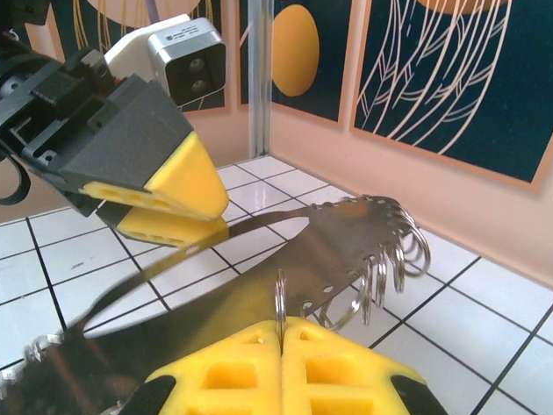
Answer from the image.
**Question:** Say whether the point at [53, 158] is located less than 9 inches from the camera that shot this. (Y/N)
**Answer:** Y

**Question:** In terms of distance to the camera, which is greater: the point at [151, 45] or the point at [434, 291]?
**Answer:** the point at [434, 291]

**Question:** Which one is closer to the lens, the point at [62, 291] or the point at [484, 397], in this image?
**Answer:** the point at [484, 397]

